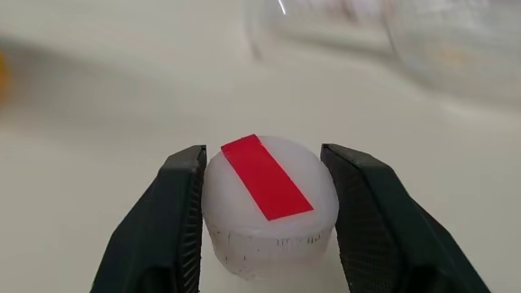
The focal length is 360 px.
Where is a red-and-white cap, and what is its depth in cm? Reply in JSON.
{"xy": [269, 203], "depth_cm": 7.7}
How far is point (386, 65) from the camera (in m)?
0.21
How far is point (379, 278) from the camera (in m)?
0.06
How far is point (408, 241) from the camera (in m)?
0.06
